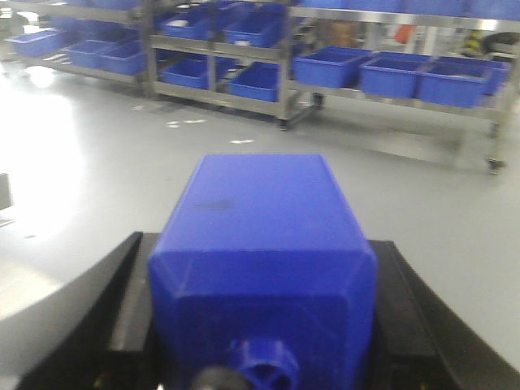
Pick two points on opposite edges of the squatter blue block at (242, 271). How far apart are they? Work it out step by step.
Real size ≈ 4.5 cm
Endpoints: (149, 271), (376, 271)
Apparent size = 376 - 149 = 227 px
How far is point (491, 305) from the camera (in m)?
1.29
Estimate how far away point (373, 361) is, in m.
0.08
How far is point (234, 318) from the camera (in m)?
0.08
